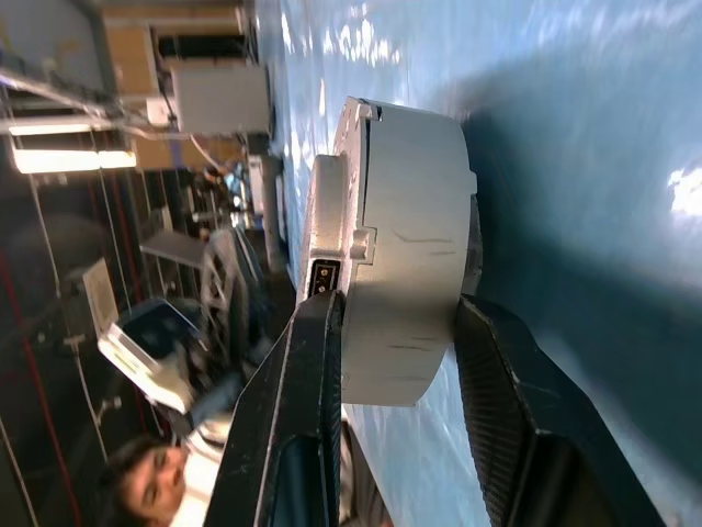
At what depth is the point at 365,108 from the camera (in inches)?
3.99

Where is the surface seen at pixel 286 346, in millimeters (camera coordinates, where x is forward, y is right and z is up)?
(74, -10, -14)

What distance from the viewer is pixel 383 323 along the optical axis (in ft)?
0.316

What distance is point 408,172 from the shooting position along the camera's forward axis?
0.092 m

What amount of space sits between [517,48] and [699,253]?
65 mm

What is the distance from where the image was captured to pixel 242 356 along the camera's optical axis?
0.847 feet

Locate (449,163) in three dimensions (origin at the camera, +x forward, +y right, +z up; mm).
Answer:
(94, 23, 22)

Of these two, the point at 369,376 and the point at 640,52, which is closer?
the point at 640,52

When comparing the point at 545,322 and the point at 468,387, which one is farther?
the point at 545,322

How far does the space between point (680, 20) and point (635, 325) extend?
5.1 cm

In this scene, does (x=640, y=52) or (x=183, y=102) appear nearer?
(x=640, y=52)

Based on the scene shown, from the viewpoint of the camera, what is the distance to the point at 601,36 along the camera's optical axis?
81mm

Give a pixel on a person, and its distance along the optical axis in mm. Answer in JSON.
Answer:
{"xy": [155, 483], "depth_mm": 1009}

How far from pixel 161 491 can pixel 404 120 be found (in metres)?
1.158

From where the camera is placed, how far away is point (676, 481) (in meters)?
0.076

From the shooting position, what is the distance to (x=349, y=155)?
10.4 cm

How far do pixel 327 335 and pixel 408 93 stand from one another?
0.450 feet

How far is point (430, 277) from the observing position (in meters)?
0.092
